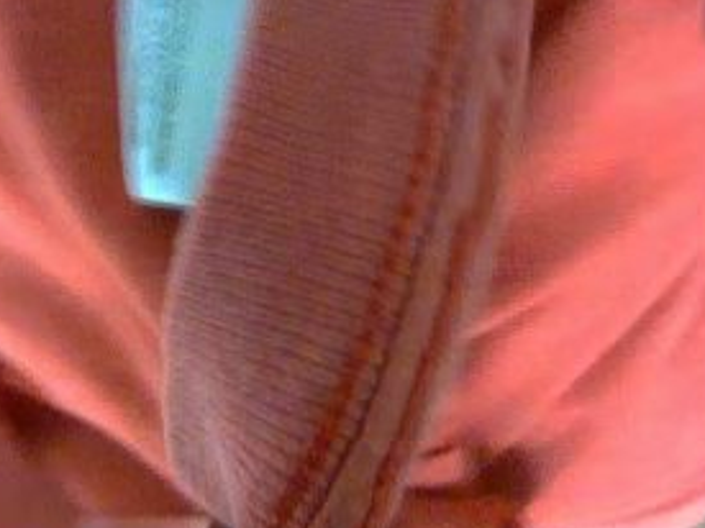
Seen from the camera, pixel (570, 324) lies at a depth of 11.5 cm.
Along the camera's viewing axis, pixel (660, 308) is 11.7 cm out.
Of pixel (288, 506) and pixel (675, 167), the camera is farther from pixel (675, 167).
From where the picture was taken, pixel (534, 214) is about 10.8 cm away.
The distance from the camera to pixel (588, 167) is 10.7 cm.
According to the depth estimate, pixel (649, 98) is 10.5 cm from the camera.
